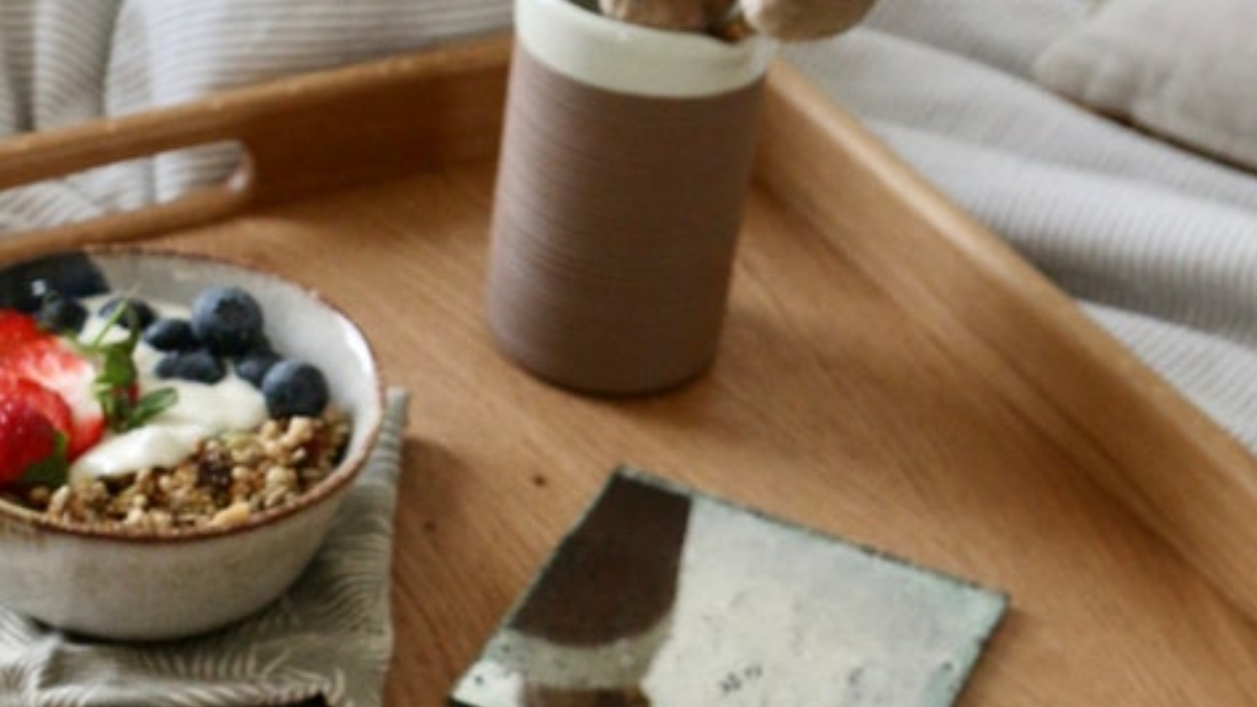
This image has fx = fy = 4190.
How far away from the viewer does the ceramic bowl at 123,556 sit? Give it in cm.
Around 99.2cm

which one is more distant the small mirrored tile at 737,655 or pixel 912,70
Pixel 912,70

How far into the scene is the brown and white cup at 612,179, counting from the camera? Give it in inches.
Around 42.6in

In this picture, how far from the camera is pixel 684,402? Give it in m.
Around 1.136m

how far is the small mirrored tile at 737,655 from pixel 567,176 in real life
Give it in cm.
Around 14.0cm

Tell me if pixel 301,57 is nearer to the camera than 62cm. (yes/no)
No

